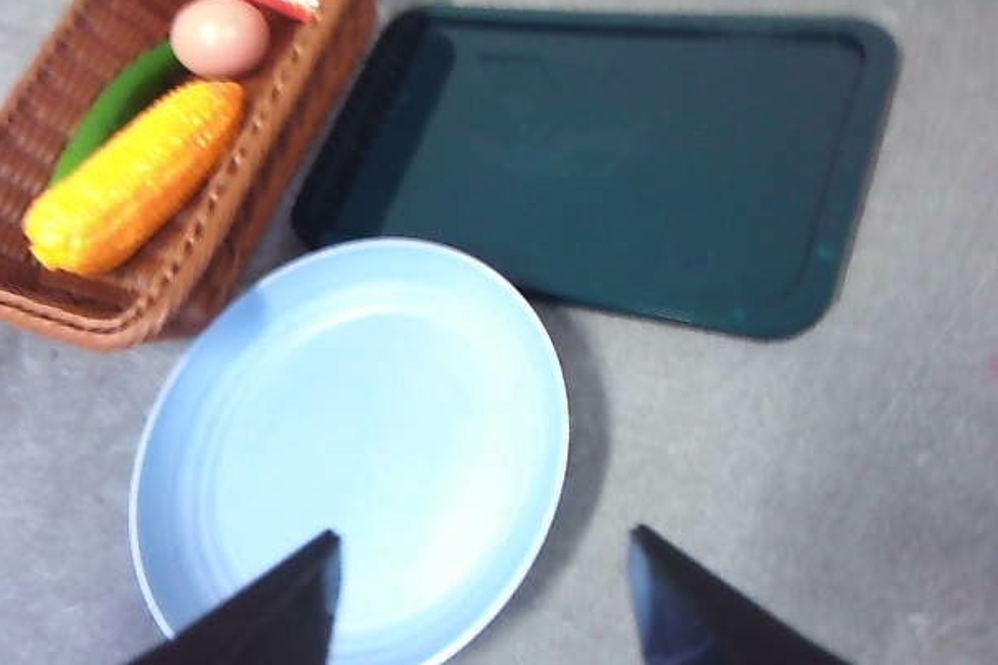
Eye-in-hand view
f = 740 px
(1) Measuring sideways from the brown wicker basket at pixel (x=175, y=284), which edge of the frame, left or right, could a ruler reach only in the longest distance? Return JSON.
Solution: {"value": "right"}
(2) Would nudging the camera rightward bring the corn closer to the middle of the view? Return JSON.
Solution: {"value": "no"}
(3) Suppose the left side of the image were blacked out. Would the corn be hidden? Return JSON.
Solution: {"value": "yes"}
